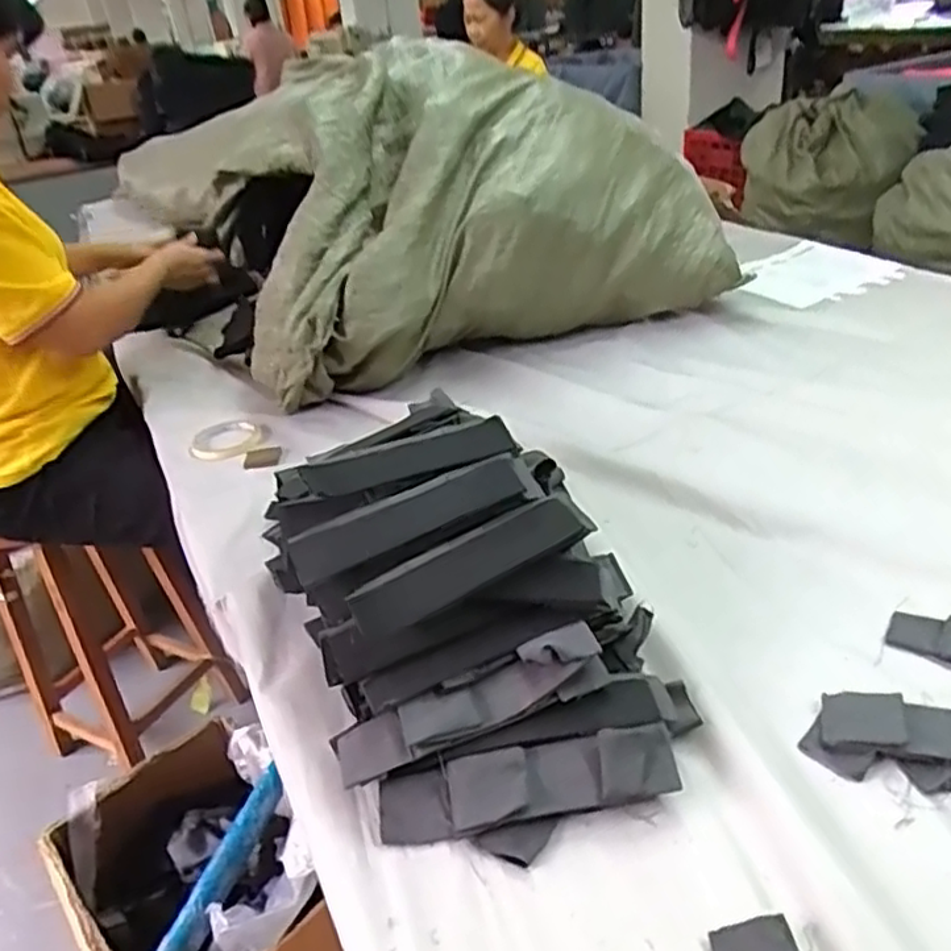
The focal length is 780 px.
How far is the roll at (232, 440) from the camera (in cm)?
104.0
